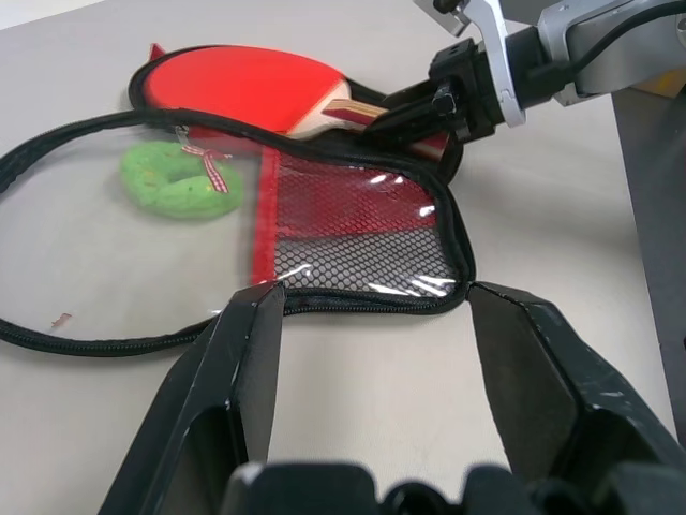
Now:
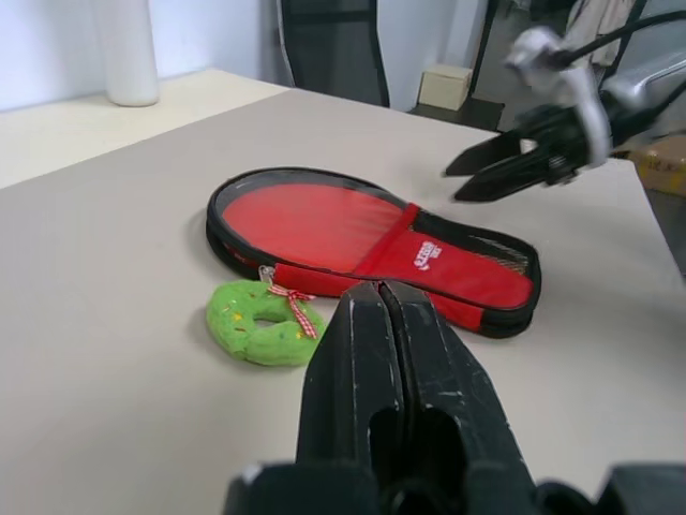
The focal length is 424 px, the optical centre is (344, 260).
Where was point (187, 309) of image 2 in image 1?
[103, 171]
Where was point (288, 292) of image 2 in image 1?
[204, 151]
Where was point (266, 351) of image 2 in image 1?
[174, 203]
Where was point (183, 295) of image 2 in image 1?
[101, 158]
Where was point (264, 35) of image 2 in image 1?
out of view
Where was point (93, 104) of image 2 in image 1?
out of view
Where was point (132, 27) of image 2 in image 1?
out of view
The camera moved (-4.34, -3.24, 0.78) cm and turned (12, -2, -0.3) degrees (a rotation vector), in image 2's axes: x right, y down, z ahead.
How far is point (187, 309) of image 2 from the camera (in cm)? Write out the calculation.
Match in image 1: (103, 171)
Lens distortion: small
With the camera's turn undone = (103, 171) rotated by (-12, 2, 0.3) degrees = (127, 261)
Shift in x = 127 - 187 = -60 px
Pixels from centre = 127 - 344 = -217 px
Depth = (focal length * move right - pixels from centre * move ahead) / shift = (424 * (-4.34) - (-217) * 0.78) / (-60) = (-1840.16 - (-169.26)) / (-60) = -1670.9 / (-60) = 27.8 cm
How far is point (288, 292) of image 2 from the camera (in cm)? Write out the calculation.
Match in image 1: (204, 151)
Lens distortion: small
With the camera's turn undone = (204, 151) rotated by (-12, 2, 0.3) degrees = (225, 242)
Shift in x = 225 - 288 = -63 px
Pixels from centre = 225 - 344 = -119 px
Depth = (focal length * move right - pixels from centre * move ahead) / shift = (424 * (-4.34) - (-119) * 0.78) / (-63) = (-1840.16 - (-92.82)) / (-63) = -1747.34 / (-63) = 27.7 cm
